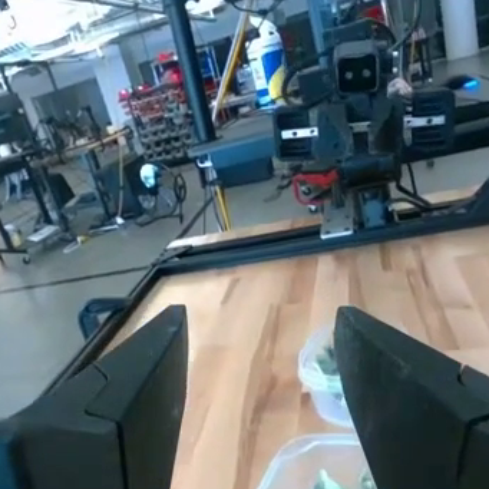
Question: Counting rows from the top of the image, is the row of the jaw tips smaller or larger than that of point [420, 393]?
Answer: smaller

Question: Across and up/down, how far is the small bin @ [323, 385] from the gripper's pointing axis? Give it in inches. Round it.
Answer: right by 3 in and down by 6 in

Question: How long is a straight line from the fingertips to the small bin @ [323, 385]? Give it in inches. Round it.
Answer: 10 in

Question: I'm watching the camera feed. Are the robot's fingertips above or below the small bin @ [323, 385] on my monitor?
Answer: above

